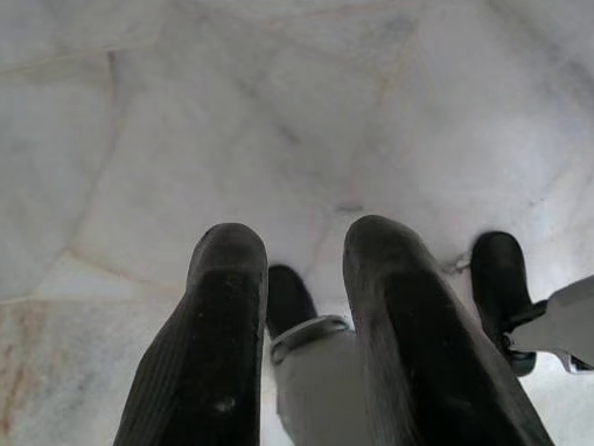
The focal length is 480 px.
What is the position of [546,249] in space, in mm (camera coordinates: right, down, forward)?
(345, 36, 668)

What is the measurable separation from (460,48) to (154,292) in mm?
537

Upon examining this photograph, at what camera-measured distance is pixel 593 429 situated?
26.54 inches

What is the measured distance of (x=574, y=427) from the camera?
673mm

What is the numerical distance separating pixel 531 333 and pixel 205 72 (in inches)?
19.94

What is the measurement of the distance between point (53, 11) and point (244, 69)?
0.281m

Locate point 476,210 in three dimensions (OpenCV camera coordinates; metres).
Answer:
(0.246, -0.017, 0.660)

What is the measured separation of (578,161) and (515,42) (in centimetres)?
18.6

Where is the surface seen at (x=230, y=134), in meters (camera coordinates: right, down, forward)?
(-0.092, -0.121, 0.644)

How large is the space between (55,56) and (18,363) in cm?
43.3

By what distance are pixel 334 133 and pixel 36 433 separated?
0.591 meters

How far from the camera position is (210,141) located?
64.3 centimetres

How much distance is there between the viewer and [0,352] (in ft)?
2.090

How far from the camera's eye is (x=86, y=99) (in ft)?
2.091

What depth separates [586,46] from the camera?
66.2 centimetres

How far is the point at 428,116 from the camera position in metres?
0.653

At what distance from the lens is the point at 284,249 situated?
648mm

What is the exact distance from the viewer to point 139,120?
640mm
